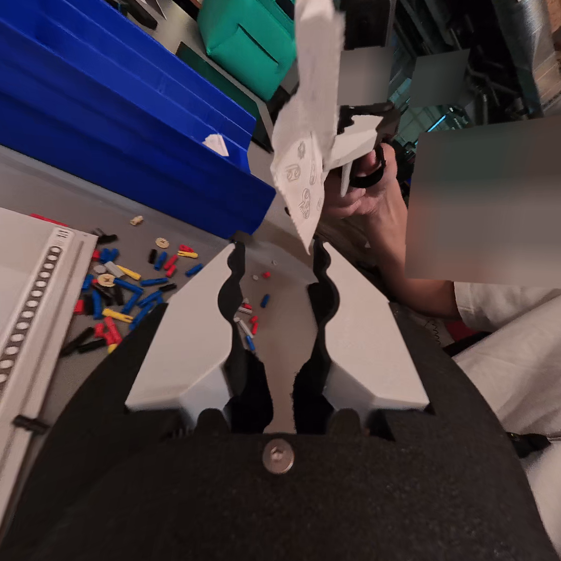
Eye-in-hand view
the point at (395, 444) range from camera: 0.053m
range to the point at (556, 36): 3.316m
lens-to-point at (268, 345) distance: 0.289m
nearest pick (the point at (362, 23), the point at (16, 280)): The point at (16, 280)
real distance the point at (362, 23) to the point at (536, 23): 4.579m
